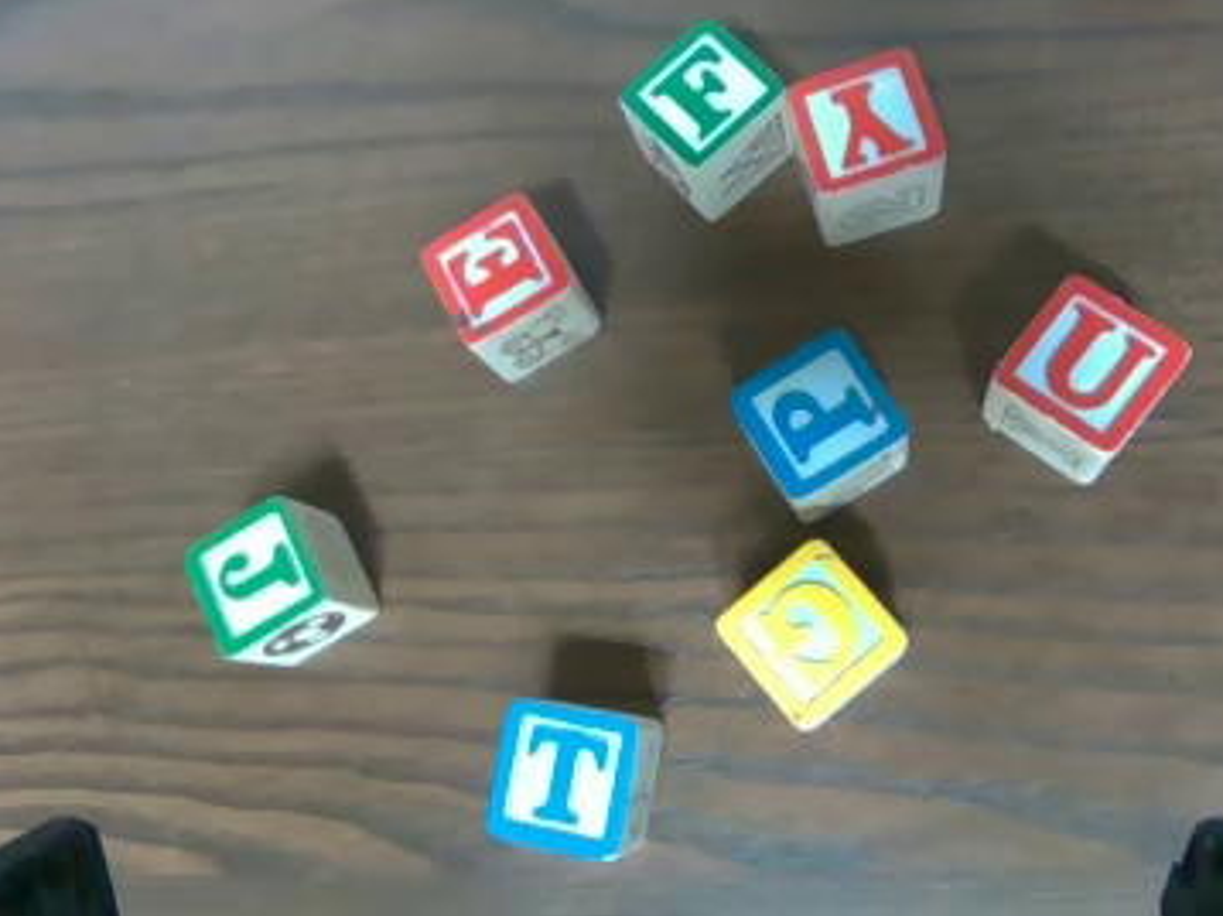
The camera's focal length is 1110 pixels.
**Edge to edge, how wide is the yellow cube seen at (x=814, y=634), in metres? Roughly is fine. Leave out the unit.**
0.03

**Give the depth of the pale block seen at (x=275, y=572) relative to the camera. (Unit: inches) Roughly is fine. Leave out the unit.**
10

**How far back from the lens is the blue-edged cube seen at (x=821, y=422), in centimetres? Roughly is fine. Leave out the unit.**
24

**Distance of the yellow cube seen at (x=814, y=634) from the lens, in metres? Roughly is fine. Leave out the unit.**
0.23

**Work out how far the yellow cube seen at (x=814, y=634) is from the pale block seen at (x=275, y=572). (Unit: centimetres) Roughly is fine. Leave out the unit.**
13

